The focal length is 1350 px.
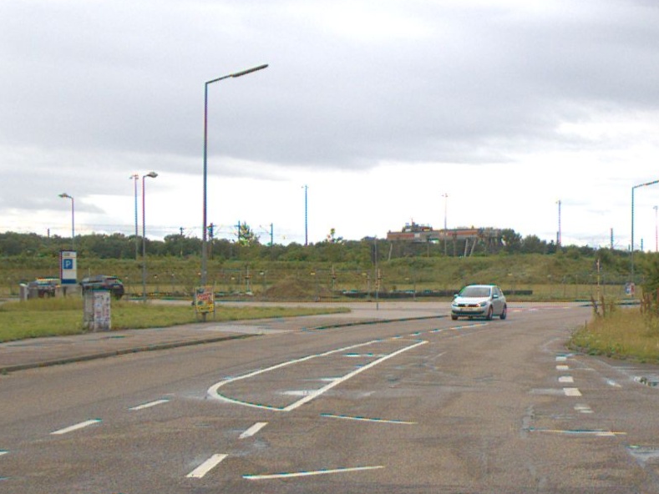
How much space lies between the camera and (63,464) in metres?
12.1

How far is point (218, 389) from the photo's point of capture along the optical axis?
20707 mm

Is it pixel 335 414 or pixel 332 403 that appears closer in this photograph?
pixel 335 414

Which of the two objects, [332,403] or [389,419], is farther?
[332,403]

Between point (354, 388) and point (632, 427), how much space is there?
252 inches

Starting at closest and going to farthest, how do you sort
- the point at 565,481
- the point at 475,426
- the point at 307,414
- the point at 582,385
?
the point at 565,481
the point at 475,426
the point at 307,414
the point at 582,385

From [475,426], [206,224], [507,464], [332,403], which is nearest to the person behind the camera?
[507,464]

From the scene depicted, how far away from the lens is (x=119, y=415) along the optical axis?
1668cm

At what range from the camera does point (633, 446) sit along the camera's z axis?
13.3 m

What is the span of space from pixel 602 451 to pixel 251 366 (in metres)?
13.5

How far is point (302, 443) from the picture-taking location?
1377cm

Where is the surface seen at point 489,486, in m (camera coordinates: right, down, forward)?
(1.29, 1.84, 10.78)

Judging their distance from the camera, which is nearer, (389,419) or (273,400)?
(389,419)

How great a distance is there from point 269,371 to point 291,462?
41.1 feet

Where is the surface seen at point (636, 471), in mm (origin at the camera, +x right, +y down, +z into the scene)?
(2669, 1871, 11556)

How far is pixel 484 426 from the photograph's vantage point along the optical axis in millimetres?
15566

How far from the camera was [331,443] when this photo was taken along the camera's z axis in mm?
13826

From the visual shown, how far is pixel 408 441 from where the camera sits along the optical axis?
552 inches

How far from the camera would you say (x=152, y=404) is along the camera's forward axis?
1846 cm

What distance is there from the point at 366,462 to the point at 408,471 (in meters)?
0.75

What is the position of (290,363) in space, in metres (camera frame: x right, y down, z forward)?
(-0.77, 2.21, 26.93)

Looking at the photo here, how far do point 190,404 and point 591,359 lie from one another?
13007 millimetres

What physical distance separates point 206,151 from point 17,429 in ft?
115
